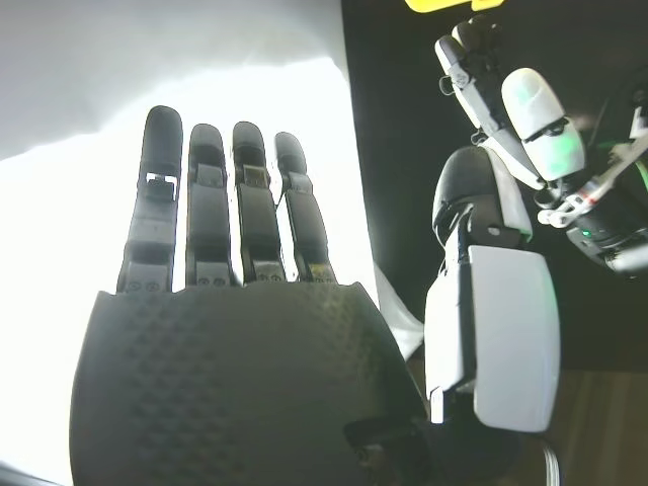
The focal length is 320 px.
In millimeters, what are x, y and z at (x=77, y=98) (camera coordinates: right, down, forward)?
(-214, -140, 265)

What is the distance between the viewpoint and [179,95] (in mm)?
318

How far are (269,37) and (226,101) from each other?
0.330 feet

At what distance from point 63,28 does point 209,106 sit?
0.436 ft

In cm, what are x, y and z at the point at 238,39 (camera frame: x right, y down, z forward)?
(-9.7, -24.5, 34.7)

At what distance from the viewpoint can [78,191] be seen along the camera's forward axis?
279 mm

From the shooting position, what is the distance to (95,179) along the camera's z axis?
28.5 centimetres

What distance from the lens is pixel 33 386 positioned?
0.283 m

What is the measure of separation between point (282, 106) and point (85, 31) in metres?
0.205

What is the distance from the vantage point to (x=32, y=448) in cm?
29.0

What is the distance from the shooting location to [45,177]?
0.260 meters

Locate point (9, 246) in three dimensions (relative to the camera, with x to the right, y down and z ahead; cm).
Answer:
(-26.4, -1.2, 25.4)

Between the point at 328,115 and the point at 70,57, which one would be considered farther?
the point at 328,115

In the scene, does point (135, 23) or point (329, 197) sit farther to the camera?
point (329, 197)

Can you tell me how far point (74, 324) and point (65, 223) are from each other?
96mm

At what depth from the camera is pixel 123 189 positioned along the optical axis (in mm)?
301

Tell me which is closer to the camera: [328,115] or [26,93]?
[26,93]

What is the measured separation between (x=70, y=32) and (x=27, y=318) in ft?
0.813

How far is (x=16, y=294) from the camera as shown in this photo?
0.263 m

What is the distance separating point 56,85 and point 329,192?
31.5cm

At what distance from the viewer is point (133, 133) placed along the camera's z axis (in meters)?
0.298
